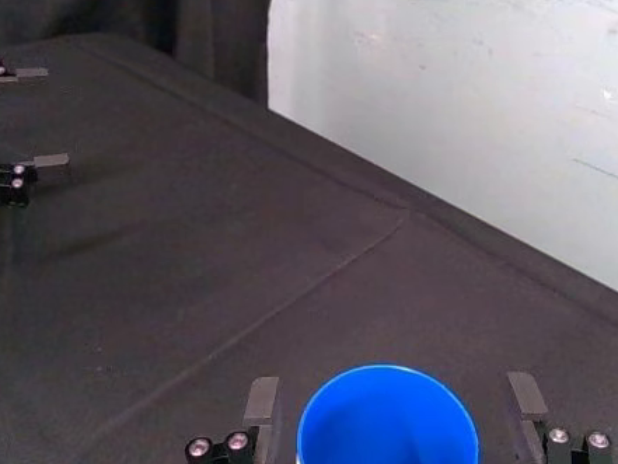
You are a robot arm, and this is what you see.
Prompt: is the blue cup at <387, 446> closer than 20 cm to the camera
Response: no

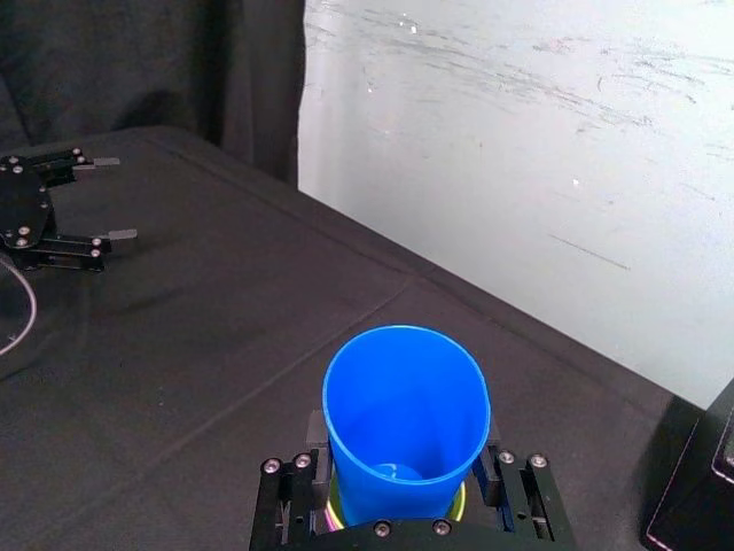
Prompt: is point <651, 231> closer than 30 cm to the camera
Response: no

